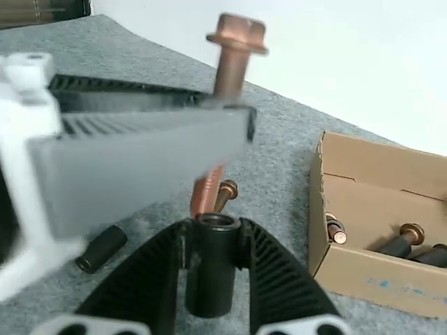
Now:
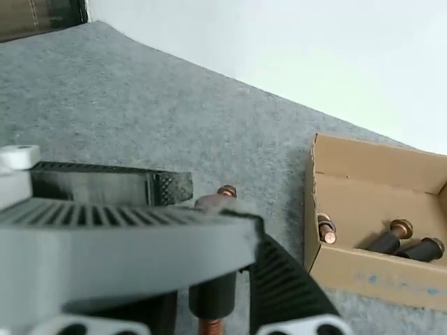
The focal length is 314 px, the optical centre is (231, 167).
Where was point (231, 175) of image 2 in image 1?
[232, 171]
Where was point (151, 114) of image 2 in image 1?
hidden
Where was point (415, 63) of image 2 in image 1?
[426, 65]
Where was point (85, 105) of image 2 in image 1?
hidden
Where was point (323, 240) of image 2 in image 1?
[333, 240]
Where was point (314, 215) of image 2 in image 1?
[322, 213]
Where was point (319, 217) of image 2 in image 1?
[327, 216]
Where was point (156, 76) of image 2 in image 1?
[157, 70]
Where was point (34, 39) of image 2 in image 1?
[34, 28]
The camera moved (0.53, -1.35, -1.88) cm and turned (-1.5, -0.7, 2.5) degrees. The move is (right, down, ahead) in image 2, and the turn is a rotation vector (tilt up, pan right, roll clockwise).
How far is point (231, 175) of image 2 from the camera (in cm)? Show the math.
In image 1: (232, 171)
Lens distortion: small
Corrected for the turn = (232, 171) rotated by (1.5, 0.7, -2.5) degrees = (236, 163)
Shift in y = 163 − 175 = -12 px
Pixels from centre = 163 − 167 = -4 px
Depth = (focal length × move down − pixels from centre × move ahead) ÷ shift = (314 × (-1.35) − (-4) × (-1.88)) ÷ (-12) = (-423.9 − 7.52) ÷ (-12) = -431.42 ÷ (-12) = 36.0 cm
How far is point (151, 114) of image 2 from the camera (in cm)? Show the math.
In image 1: hidden, so can't triangulate
Estimated depth ≈ 43.6 cm
